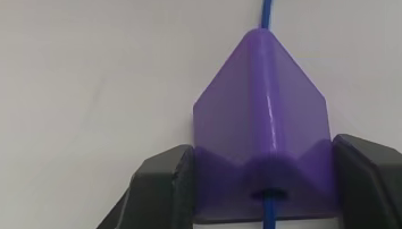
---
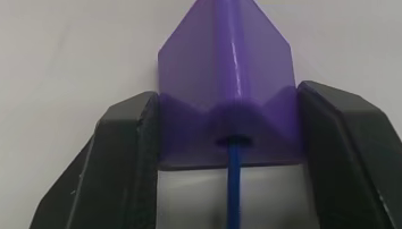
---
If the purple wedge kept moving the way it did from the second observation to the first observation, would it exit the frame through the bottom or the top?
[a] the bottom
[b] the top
a
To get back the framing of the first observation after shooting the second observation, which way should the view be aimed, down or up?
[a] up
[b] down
a
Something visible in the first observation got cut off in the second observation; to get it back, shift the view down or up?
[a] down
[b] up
b
